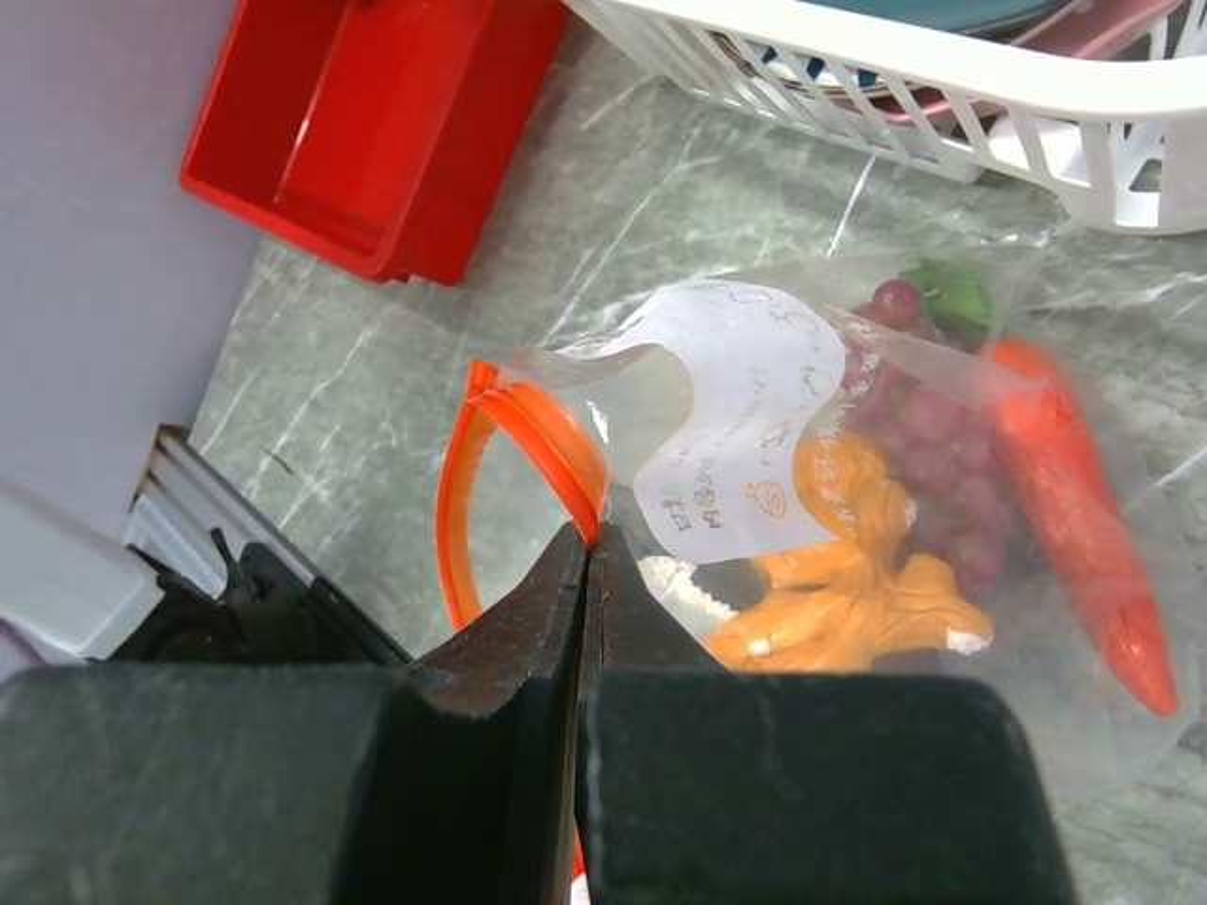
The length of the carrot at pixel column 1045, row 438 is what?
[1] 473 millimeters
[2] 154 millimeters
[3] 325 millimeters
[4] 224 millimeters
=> [2] 154 millimeters
